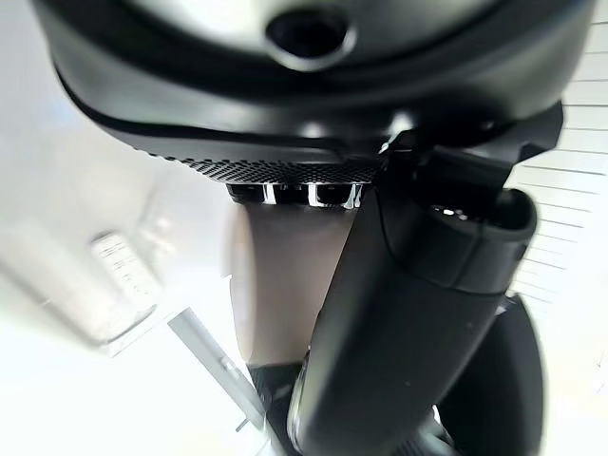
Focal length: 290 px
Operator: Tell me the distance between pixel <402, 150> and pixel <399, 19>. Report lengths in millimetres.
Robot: ~25 mm
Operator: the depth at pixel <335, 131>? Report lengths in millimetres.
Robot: ~61 mm
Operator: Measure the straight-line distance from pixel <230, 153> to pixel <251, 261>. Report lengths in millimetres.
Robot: ~72 mm
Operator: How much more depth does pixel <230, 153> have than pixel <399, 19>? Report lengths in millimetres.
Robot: ~28 mm
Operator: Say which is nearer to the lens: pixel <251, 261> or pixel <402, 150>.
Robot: Pixel <402, 150>
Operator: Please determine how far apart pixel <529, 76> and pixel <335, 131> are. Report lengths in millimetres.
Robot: ~35 mm
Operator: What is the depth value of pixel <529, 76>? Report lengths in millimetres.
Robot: ~50 mm
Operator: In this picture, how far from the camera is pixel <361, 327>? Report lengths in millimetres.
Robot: ~81 mm
